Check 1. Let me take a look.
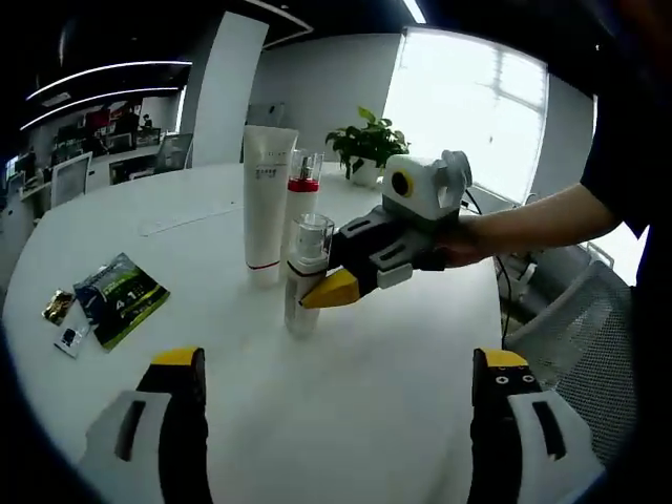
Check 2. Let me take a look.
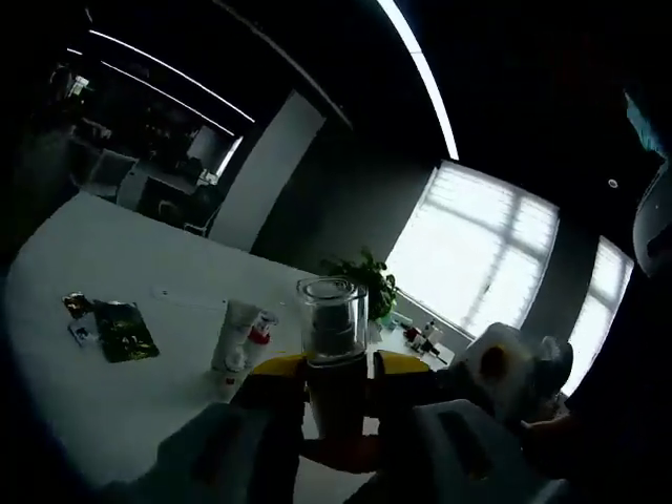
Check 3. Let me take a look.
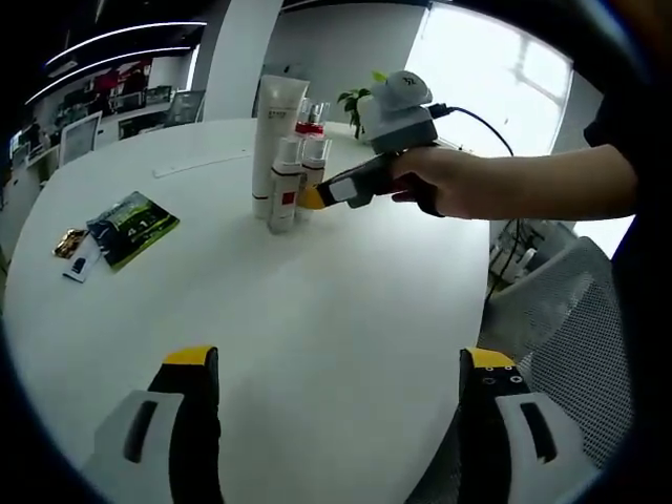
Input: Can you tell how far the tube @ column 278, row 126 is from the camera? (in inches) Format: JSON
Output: {"answer_in": 8.5}
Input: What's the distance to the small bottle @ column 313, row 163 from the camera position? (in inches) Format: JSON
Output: {"answer_in": 9.7}
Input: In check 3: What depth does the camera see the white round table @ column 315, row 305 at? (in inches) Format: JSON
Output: {"answer_in": 8.1}
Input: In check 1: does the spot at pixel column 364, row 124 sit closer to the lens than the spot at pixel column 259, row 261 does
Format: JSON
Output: {"answer": false}
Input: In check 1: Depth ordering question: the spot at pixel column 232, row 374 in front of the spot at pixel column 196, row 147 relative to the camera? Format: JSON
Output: {"answer": true}
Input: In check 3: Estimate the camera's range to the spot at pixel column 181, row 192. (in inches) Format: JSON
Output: {"answer_in": 11.3}
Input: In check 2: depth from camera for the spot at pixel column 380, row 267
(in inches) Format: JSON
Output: {"answer_in": 45.8}
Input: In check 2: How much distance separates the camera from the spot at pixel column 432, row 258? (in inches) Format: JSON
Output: {"answer_in": 94.9}
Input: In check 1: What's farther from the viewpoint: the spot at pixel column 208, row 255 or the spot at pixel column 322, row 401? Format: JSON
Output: {"answer": "spot at pixel column 208, row 255"}
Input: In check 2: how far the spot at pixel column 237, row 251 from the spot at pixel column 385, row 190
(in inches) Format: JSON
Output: {"answer_in": 90.6}
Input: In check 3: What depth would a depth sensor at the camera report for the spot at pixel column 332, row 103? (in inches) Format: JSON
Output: {"answer_in": 94.5}
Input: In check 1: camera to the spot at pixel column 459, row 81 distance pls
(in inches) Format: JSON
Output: {"answer_in": 61.9}
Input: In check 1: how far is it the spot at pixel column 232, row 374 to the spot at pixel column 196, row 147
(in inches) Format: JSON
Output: {"answer_in": 110.7}
